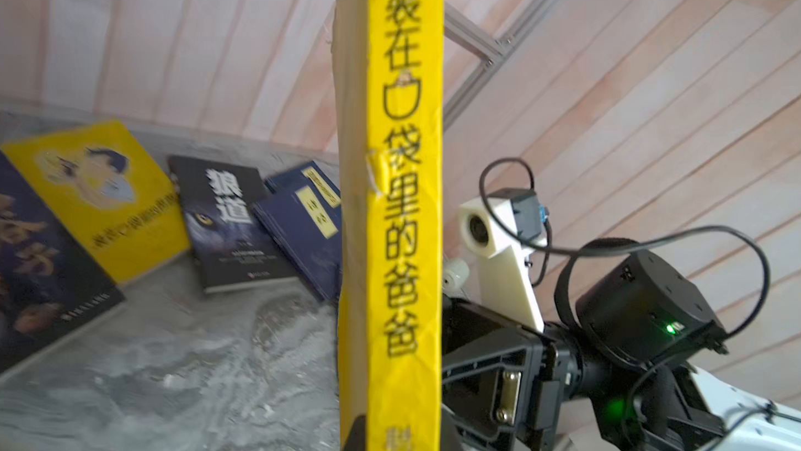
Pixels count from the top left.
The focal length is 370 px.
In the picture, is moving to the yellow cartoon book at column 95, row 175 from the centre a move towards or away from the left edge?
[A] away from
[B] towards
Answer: B
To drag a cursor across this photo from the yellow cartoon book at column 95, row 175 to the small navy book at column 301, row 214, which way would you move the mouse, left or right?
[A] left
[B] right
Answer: B
